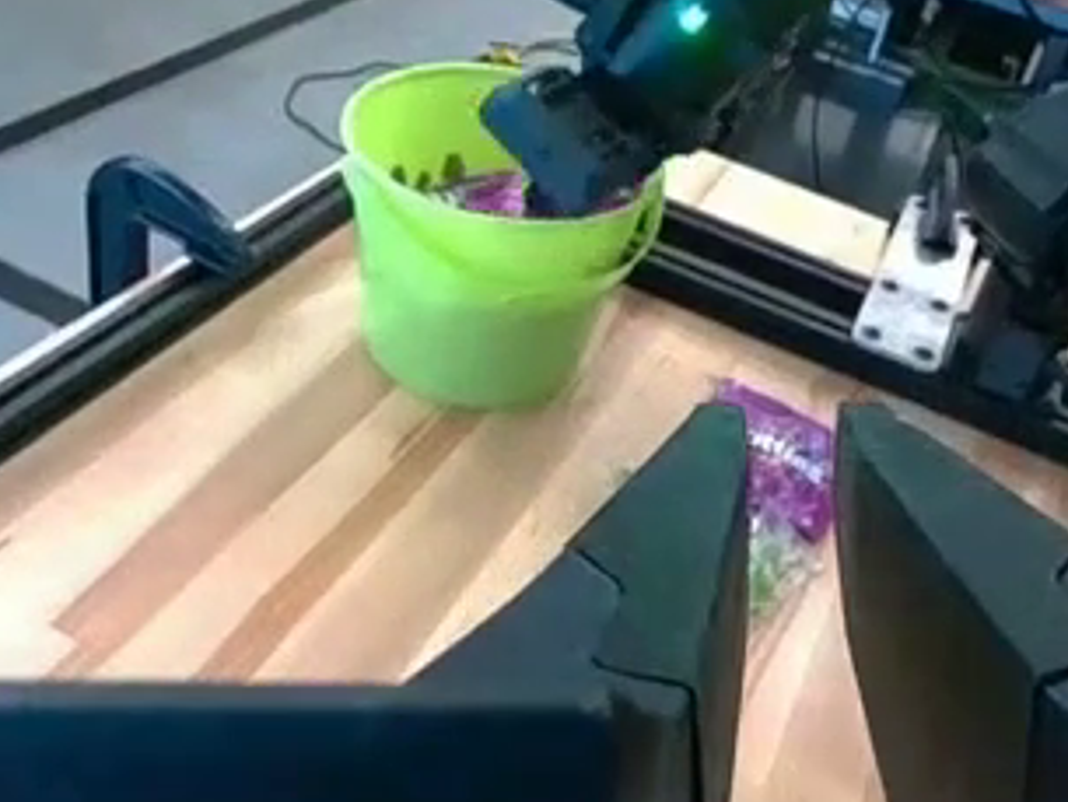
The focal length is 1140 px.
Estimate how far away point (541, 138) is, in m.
0.40
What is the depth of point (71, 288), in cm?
183.9
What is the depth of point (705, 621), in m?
0.07
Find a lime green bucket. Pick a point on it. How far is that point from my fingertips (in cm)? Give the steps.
Where the fingertips would meet: at (802, 460), depth ≈ 11.0 cm
Lime green bucket: at (484, 285), depth ≈ 47.9 cm
Ahead = object depth - fingertip depth = 47.9 - 11.0 = 36.9 cm
Right of the fingertips ≈ -9.9 cm
Down from the fingertips ≈ -0.9 cm
Straight-line distance = sqrt(ahead^2 + right^2 + down^2) = sqrt(36.9^2 + (-9.9)^2 + (-0.9)^2) = 38.2 cm
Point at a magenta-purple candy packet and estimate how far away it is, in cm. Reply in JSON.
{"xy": [796, 467], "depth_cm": 54.4}
